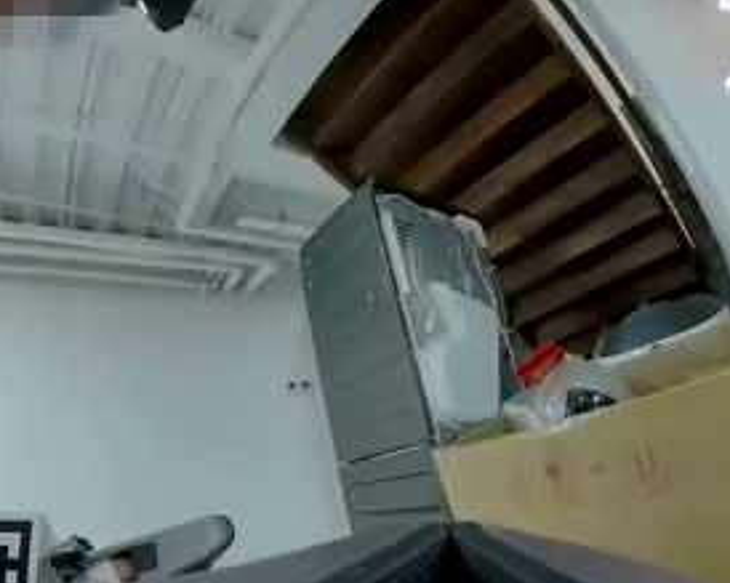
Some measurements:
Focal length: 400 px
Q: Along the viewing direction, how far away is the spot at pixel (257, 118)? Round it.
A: 1.8 m
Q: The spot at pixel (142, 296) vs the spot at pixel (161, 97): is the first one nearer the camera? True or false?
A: false
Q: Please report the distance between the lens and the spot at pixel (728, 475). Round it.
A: 0.3 m
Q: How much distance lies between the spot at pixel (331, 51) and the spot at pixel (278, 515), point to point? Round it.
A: 2.7 m
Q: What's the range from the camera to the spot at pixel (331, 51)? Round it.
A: 1.6 m
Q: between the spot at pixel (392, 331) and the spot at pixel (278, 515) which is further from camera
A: the spot at pixel (278, 515)
